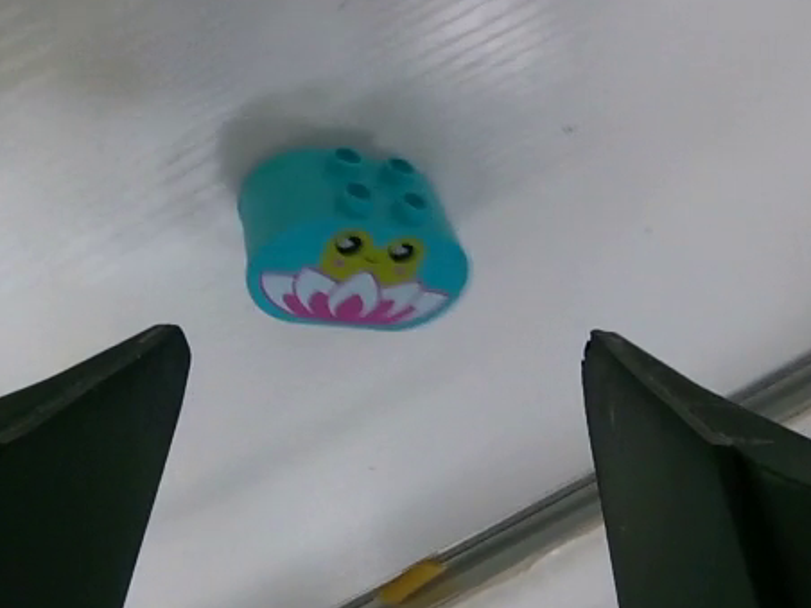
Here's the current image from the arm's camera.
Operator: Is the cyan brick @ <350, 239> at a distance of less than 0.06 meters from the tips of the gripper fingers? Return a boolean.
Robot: true
